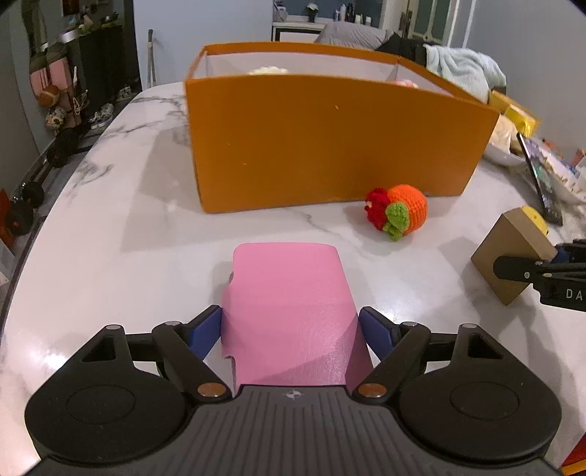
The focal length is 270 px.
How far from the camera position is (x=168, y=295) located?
0.577ft

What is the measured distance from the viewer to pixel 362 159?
21.7cm

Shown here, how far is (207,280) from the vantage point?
187 millimetres

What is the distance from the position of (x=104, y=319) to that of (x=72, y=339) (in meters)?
0.033

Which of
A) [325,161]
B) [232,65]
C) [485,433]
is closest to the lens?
[485,433]

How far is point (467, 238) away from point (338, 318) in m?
0.190

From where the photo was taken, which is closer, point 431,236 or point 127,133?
point 431,236

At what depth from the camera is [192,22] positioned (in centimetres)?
122.0

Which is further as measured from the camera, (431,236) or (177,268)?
(431,236)

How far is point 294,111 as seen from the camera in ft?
0.566

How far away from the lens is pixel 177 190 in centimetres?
25.0

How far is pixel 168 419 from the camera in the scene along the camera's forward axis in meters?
0.046

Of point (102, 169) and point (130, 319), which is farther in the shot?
point (102, 169)

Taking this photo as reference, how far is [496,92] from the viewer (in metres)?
0.584

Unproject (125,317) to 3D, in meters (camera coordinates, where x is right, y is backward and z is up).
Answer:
(-0.117, -0.161, -0.050)

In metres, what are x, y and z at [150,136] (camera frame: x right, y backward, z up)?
(-0.202, -0.327, 0.153)

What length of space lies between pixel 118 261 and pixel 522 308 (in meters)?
0.361

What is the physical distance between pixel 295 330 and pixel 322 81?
0.155 metres

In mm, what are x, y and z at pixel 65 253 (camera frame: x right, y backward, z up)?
(-211, -189, -7)

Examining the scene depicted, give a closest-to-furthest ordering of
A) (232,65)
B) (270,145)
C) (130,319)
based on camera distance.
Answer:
(130,319)
(270,145)
(232,65)

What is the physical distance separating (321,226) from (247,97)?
0.120 meters

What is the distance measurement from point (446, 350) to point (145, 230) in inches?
9.14

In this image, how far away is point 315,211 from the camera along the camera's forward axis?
24.2cm
